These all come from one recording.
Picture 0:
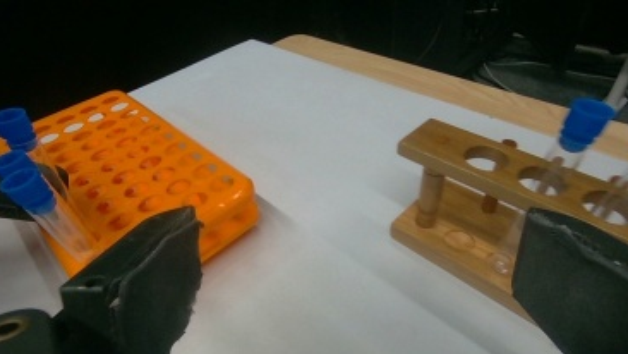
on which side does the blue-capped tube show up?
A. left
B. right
A
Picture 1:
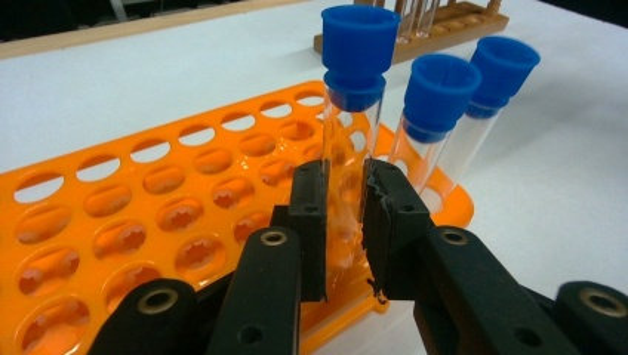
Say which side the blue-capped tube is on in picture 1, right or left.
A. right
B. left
A
